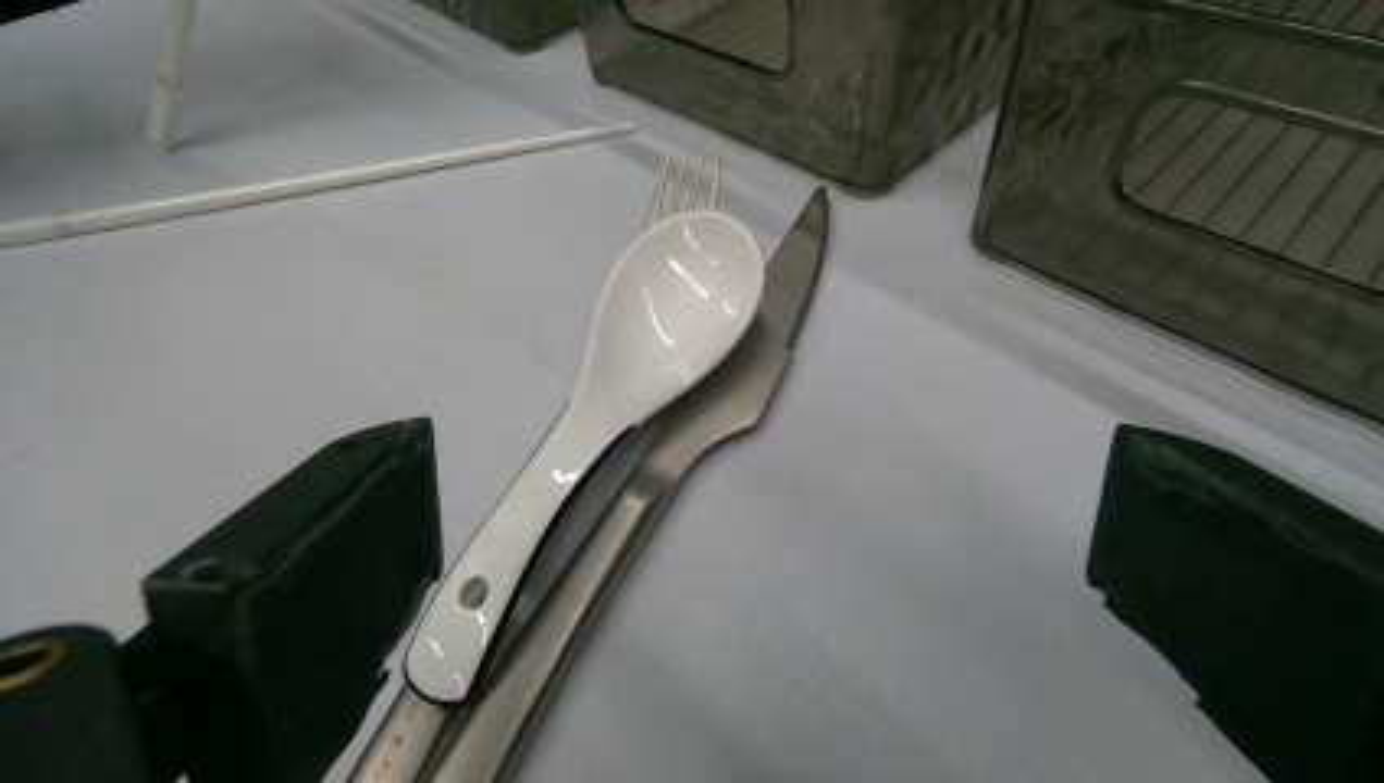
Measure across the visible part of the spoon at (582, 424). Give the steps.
Actual size: about 13.2 cm
Edge pixels: (405, 658), (737, 222)
Size in the image = sqrt((737 - 405)^2 + (658 - 222)^2) = 548 px
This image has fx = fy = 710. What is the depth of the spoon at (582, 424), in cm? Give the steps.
Depth = focal length * actual size / size in the image = 710 * 13.2 / 548 = 17.1 cm
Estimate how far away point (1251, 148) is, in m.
0.22
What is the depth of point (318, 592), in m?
0.06
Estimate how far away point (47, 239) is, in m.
0.27
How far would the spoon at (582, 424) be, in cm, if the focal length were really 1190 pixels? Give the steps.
Depth = focal length * actual size / size in the image = 1190 * 13.2 / 548 = 28.7 cm
